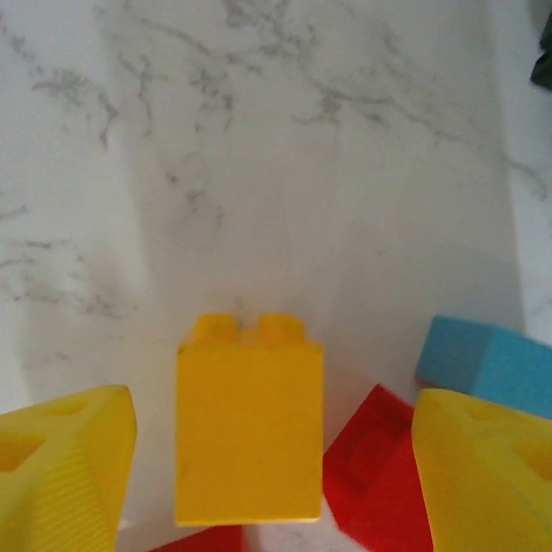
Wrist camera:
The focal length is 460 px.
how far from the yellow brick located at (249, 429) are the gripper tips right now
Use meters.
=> 0.008
